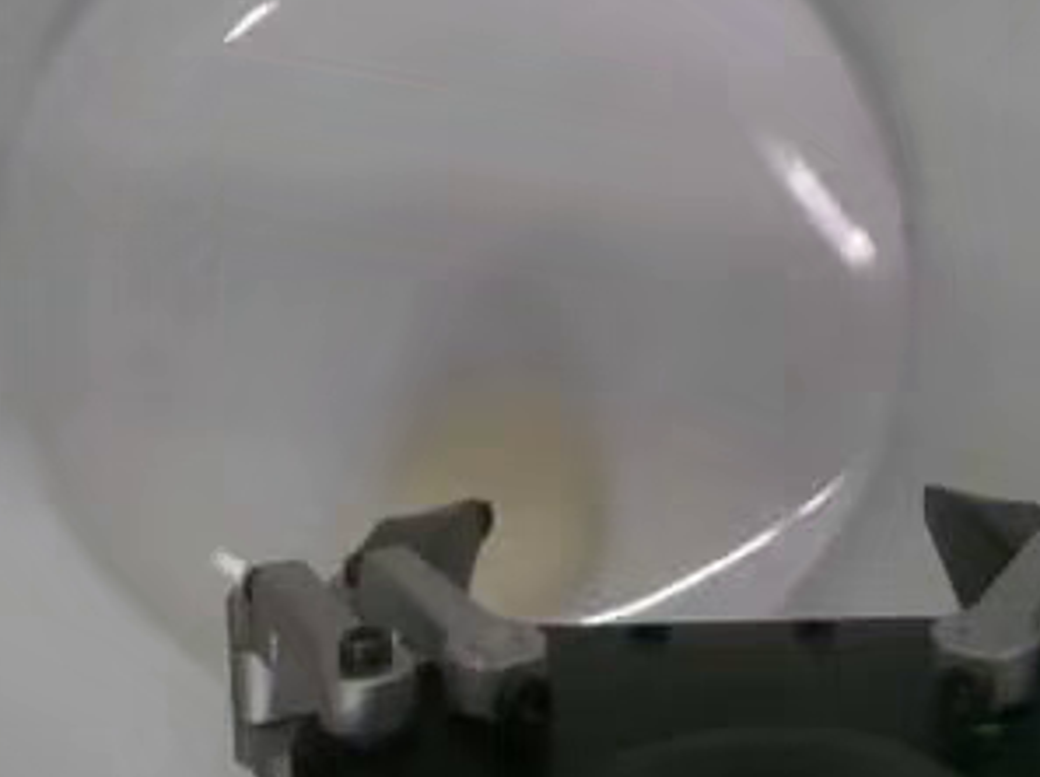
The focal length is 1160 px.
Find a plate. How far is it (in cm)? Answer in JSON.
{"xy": [467, 138], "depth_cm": 42.3}
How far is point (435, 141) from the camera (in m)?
0.421
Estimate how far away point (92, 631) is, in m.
0.398
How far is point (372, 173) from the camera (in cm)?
41.7
